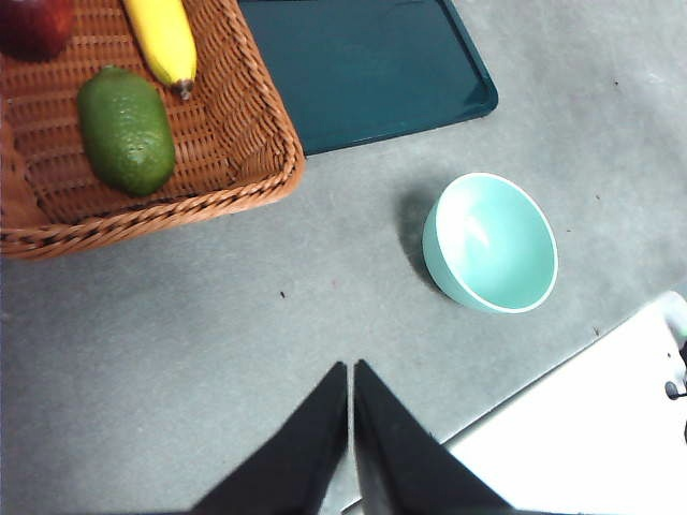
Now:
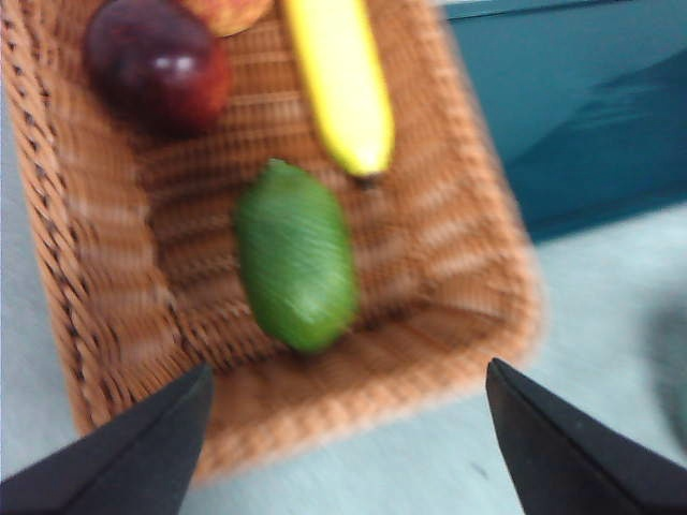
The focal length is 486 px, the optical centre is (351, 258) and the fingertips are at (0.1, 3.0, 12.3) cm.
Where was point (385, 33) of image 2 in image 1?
out of view
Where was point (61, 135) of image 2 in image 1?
out of view
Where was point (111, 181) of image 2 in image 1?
out of view
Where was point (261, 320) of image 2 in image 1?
[101, 171]
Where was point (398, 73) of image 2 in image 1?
[203, 20]
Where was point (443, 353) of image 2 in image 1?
[237, 187]
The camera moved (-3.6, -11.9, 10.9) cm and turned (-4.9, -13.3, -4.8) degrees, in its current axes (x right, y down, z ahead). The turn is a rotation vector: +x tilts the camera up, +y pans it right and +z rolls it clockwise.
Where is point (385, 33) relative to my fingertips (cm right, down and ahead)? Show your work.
Same point in image 1: out of view, so can't triangulate
Depth ≈ 26.3 cm
Right of the camera = (x − centre x) × depth ÷ focal length = (385 − 351) × 26.3 ÷ 486 = 1.8 cm
Down from the camera = (y − centre y) × depth ÷ focal length = (33 − 258) × 26.3 ÷ 486 = -12.2 cm
From the fingertips = (right, down, depth) − fingertips = (1.8, -12.2, 26.3) − (0.1, 3.0, 12.3) = (1.7, -15.2, 14.0) cm
Is that point where the fingertips would close? no
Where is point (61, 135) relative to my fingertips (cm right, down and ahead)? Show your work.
Same point in image 1: out of view, so can't triangulate
Depth ≈ 20.3 cm
Right of the camera = (x − centre x) × depth ÷ focal length = (61 − 351) × 20.3 ÷ 486 = -12.1 cm
Down from the camera = (y − centre y) × depth ÷ focal length = (135 − 258) × 20.3 ÷ 486 = -5.1 cm
From the fingertips = (right, down, depth) − fingertips = (-12.1, -5.1, 20.3) − (0.1, 3.0, 12.3) = (-12.2, -8.1, 8.0) cm
Is that point where the fingertips would close? no
